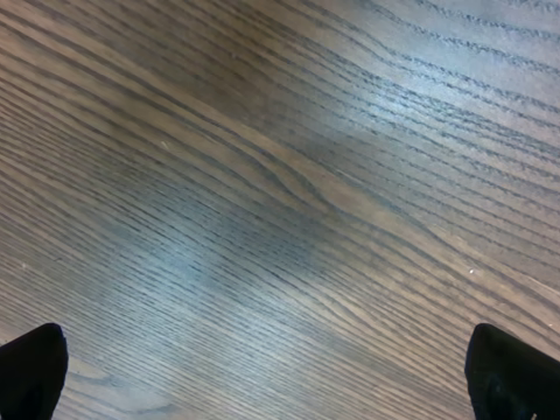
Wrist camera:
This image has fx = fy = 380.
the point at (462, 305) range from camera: 184 millimeters.
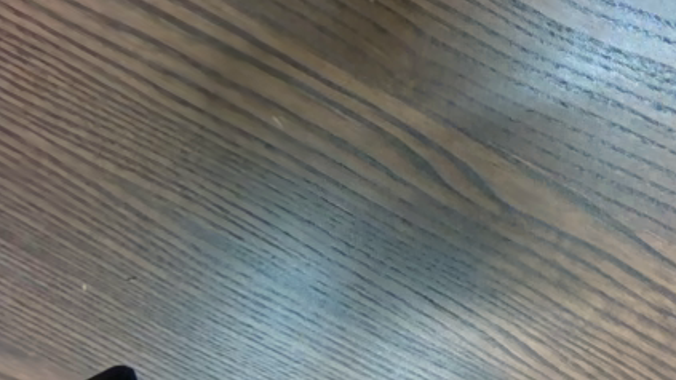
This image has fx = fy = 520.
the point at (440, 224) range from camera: 168 millimeters.
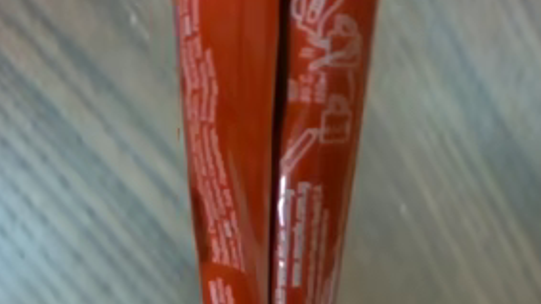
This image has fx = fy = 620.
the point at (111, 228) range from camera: 226 millimeters.
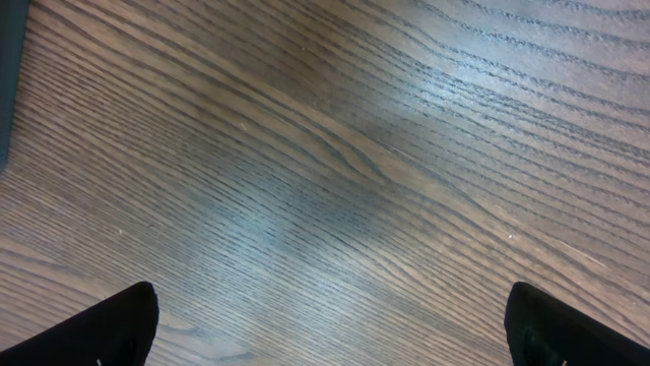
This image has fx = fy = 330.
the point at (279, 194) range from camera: 174 millimeters.
